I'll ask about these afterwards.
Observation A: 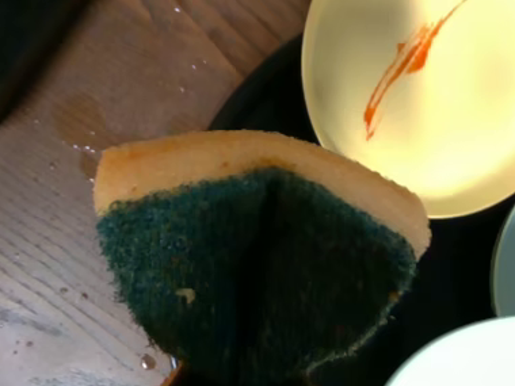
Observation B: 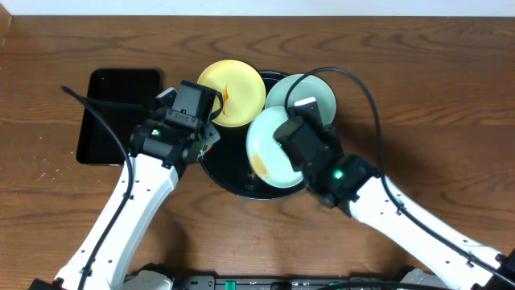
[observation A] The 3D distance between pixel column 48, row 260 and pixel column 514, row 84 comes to 0.30 m.
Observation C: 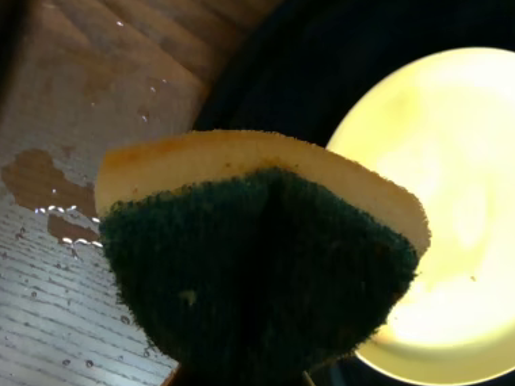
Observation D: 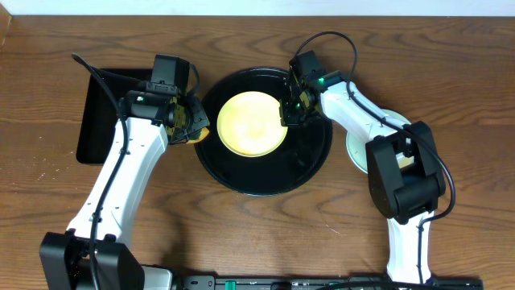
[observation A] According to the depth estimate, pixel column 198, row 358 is 0.07 m from the camera.
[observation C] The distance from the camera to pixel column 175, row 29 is 0.22 m.
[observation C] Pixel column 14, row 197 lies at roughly 0.22 m from the camera.
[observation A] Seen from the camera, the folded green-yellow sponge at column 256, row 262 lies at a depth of 0.07 m.
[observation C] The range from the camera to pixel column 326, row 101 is 0.24 m.
